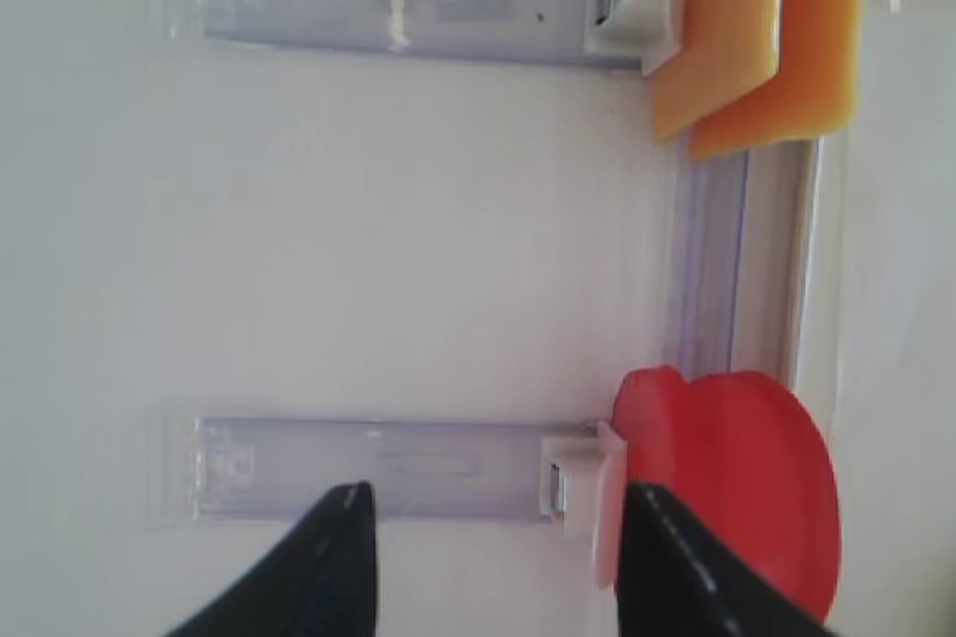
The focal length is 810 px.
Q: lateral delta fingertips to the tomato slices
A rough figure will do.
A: 64 mm to the right
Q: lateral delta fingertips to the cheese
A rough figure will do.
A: 59 mm to the right
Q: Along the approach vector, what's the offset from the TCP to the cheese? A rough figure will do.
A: 88 mm
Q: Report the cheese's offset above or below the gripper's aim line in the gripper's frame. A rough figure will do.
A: 61 mm up
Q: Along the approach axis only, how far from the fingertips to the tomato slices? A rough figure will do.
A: 79 mm
